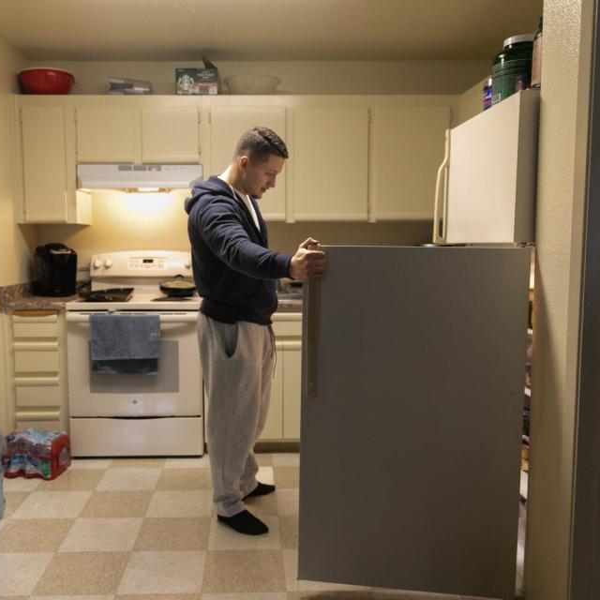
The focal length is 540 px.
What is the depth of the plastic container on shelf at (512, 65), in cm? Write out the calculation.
Edge pixels: (532, 34), (492, 106)
True size ≈ 25.0 cm
Size in the image = √((532 - 492)² + (106 - 34)²) = 82 px
Depth = focal length × true size / size in the image = 540 × 25.0 / 82 = 164.6 cm
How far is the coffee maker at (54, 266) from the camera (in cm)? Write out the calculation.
Edge pixels: (54, 242), (54, 297)
True size ≈ 31.9 cm
Size in the image = 297 - 242 = 55 px
Depth = focal length × true size / size in the image = 540 × 31.9 / 55 = 313.2 cm
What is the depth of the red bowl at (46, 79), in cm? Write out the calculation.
Edge pixels: (17, 80), (75, 80)
True size ≈ 33.5 cm
Size in the image = 75 - 17 = 58 px
Depth = focal length × true size / size in the image = 540 × 33.5 / 58 = 311.9 cm
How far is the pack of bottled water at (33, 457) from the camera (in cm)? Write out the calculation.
Edge pixels: (4, 456), (71, 456)
True size ≈ 33.2 cm
Size in the image = 71 - 4 = 67 px
Depth = focal length × true size / size in the image = 540 × 33.2 / 67 = 267.6 cm
